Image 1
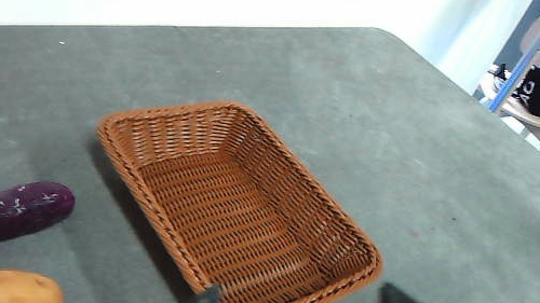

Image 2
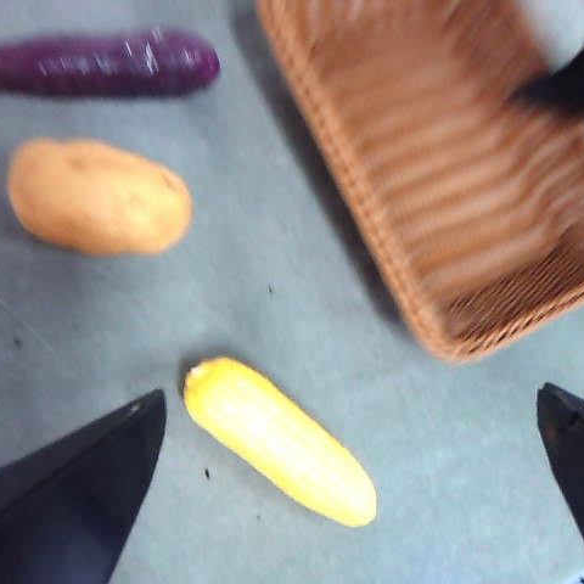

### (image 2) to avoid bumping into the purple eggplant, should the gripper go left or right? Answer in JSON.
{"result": "right"}

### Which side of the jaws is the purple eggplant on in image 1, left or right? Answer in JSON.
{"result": "left"}

